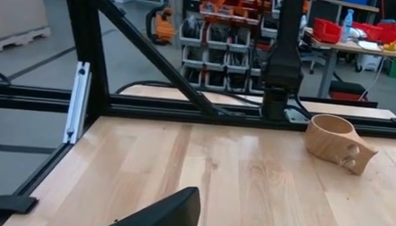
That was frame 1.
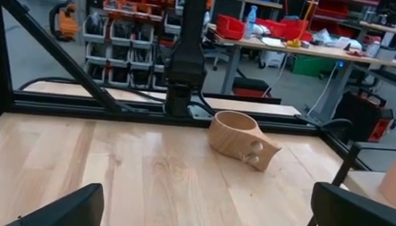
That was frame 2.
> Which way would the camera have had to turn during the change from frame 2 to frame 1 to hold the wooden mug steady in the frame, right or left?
Right
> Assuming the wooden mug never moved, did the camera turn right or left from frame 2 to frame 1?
Left
